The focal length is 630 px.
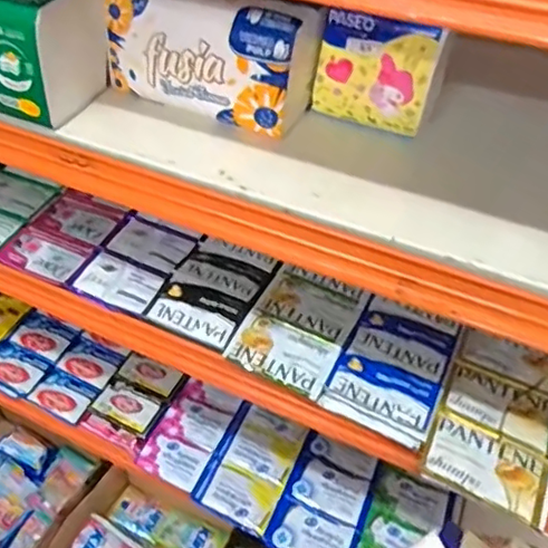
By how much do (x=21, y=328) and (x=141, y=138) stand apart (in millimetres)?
579

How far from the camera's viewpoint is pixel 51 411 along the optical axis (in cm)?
90.6

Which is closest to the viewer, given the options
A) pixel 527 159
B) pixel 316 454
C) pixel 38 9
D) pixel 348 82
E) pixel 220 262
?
pixel 38 9

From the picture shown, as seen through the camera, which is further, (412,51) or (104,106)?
(104,106)

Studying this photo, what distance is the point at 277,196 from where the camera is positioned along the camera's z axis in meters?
0.485

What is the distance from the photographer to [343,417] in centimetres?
58.6

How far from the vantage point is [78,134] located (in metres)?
0.527

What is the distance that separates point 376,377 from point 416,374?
4.0 cm

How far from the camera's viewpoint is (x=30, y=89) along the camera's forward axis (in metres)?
0.482

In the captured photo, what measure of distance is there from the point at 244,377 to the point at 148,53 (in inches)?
12.09

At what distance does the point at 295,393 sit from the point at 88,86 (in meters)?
0.336

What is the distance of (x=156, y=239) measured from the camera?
2.382 ft

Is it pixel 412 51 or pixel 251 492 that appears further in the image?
pixel 251 492

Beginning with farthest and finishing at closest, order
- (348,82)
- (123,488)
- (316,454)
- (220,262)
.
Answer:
1. (123,488)
2. (316,454)
3. (220,262)
4. (348,82)

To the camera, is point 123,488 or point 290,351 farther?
point 123,488

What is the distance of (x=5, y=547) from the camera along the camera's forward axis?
4.023ft

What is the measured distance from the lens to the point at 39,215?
73.6 centimetres

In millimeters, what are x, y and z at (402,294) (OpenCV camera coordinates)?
(88, 12, 461)

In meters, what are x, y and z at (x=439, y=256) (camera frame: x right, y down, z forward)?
(0.111, -0.014, 0.451)

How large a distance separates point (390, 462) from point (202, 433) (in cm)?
38.9

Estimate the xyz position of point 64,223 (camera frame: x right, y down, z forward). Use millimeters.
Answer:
(-253, -61, 730)

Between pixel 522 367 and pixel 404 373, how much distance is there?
0.119m

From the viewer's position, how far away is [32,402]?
0.908 metres
